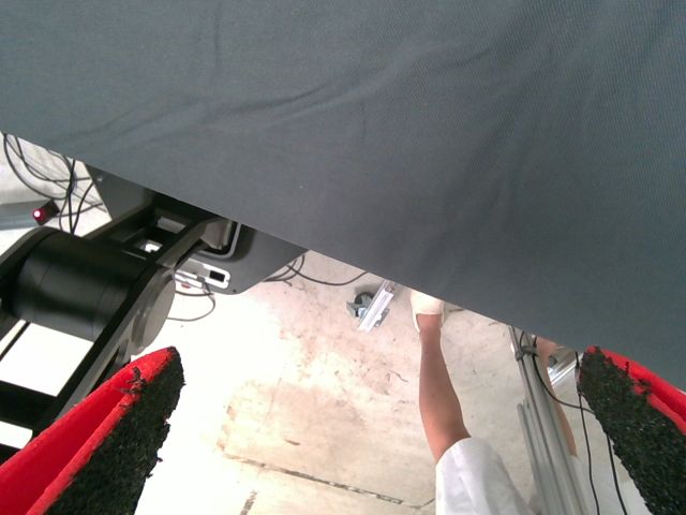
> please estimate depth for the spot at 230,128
I'd say 21.3 cm.
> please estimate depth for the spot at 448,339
I'd say 136.4 cm.
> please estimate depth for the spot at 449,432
I'd say 93.0 cm.
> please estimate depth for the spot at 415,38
I'd say 17.9 cm.
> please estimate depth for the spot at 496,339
I'd say 134.6 cm.
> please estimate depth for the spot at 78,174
I'd say 111.1 cm.
